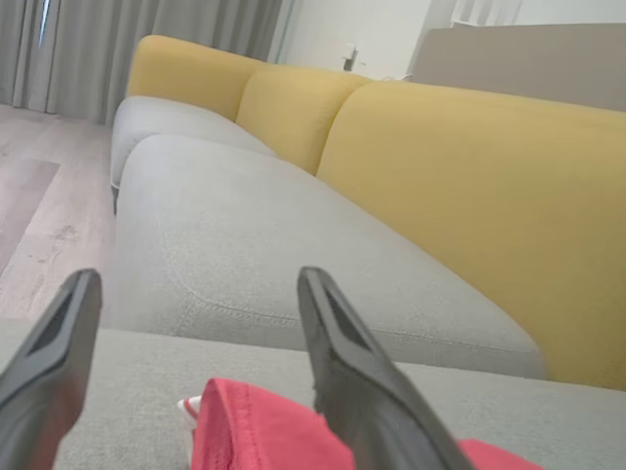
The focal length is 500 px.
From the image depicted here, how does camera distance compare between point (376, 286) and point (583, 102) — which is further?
point (583, 102)

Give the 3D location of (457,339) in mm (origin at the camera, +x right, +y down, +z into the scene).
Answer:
(179, 134, 694)

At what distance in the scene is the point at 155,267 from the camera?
0.654m

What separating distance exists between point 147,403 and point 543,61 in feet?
4.588

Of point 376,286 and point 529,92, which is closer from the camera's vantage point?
point 376,286

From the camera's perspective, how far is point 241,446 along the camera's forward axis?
0.686ft

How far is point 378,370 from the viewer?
0.268ft

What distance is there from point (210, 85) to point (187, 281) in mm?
2268

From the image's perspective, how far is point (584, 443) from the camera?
438 millimetres

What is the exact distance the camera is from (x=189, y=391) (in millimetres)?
320

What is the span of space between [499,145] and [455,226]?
0.167 m

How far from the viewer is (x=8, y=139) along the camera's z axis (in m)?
2.195

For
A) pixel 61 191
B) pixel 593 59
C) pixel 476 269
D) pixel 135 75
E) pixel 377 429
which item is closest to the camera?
pixel 377 429

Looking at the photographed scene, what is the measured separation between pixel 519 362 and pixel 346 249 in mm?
272

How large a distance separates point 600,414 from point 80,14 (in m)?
3.479

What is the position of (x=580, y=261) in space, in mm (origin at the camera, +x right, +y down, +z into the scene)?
(376, 39, 822)

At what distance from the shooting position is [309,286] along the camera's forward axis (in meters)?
0.104

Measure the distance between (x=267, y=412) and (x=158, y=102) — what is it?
2274 millimetres

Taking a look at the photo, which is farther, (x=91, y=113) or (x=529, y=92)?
(x=91, y=113)

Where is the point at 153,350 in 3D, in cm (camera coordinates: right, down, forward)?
(-11.8, 8.7, 36.3)

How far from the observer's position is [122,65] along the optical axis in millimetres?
3253

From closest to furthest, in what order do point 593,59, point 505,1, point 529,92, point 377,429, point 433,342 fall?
point 377,429 < point 433,342 < point 593,59 < point 529,92 < point 505,1

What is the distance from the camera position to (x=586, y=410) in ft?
1.684
